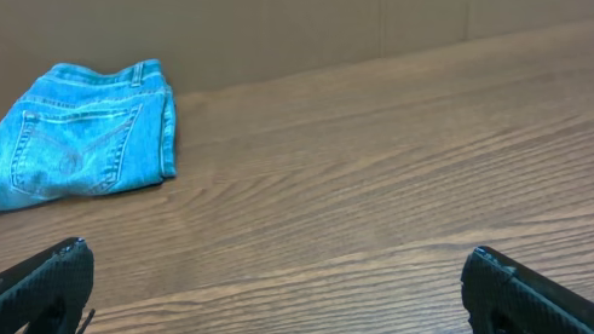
Let me know the depth of the light-blue cloth at <81, 139>. Reply in plain English. Answer: The camera is 453 millimeters from the light-blue cloth at <81, 139>.
Determine the left-right offset of the light-blue cloth at <81, 139> from the fingertips. Reply in plain English. Answer: That's 232 millimeters to the left.
